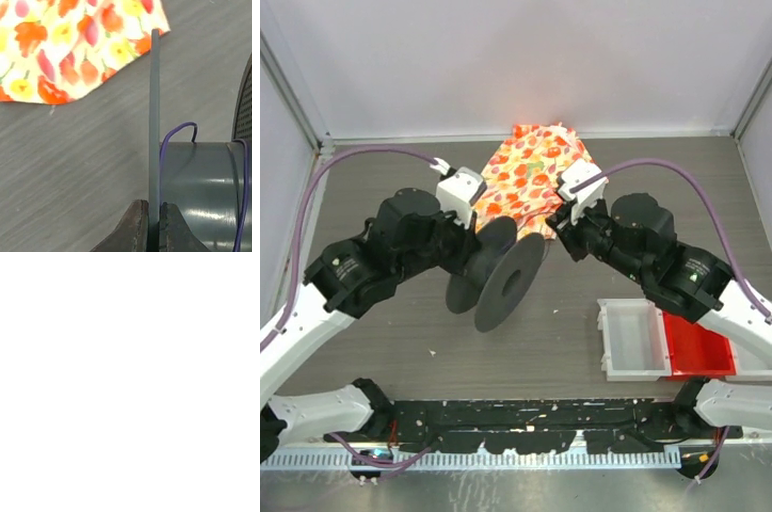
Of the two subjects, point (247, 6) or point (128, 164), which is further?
point (247, 6)

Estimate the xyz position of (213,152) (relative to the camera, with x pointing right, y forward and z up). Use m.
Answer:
(0.042, 0.181, -0.013)

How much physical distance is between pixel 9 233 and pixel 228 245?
0.327m

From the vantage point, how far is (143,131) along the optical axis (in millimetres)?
455

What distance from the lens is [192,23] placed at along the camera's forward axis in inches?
19.18

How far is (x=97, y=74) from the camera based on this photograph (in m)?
0.463

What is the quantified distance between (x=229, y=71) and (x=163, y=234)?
0.398 meters

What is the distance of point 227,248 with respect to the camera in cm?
16.3

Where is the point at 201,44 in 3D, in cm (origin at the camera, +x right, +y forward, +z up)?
(9.5, 48.0, 10.0)

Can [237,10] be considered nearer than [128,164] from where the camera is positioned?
No

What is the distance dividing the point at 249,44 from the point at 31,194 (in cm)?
31.9

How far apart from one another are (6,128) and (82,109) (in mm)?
90

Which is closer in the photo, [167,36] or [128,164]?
[128,164]

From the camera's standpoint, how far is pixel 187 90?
46.6cm

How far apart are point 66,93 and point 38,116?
0.142 ft

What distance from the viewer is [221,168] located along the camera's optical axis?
0.174 meters

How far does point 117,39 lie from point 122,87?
55mm

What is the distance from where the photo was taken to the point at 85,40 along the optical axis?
467 millimetres

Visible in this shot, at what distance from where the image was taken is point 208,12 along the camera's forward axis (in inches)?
19.30

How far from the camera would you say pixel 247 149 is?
18.2 centimetres

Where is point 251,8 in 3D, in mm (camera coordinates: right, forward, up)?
(160, 490, 149)
